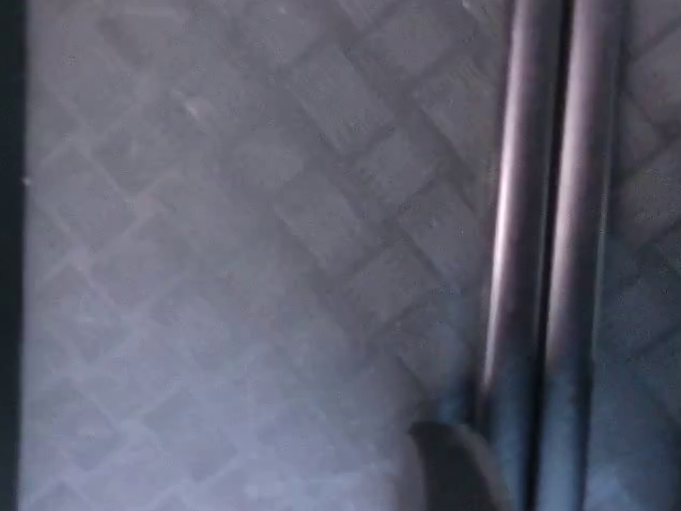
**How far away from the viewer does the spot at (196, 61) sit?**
0.109 metres.

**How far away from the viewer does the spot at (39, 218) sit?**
0.111 metres.

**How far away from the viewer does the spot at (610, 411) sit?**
0.125 metres.

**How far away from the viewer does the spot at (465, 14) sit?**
0.111 metres.

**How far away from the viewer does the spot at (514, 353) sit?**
0.118 metres.

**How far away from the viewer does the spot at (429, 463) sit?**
0.105 metres.

